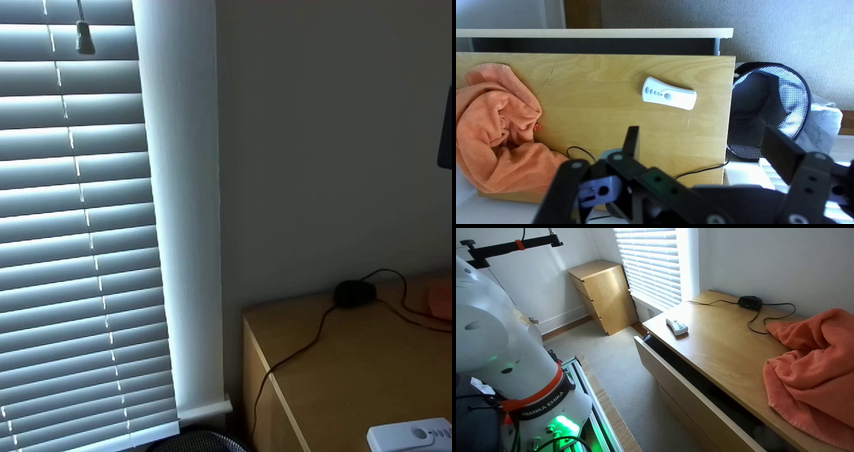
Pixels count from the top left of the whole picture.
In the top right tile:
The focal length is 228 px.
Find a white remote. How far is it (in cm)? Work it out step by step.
Pixel: (671, 94)
Edges: (642, 88), (696, 98)
Size in pixels = √((696 - 642)² + (98 - 88)²) = 55 px
True size ≈ 13.2 cm
Distance from the camera = focal length · true size / size in pixels = 228 · 13.2 / 55 = 54.7 cm
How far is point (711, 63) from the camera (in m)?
0.542
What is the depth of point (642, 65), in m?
0.565
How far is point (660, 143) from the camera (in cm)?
63.0
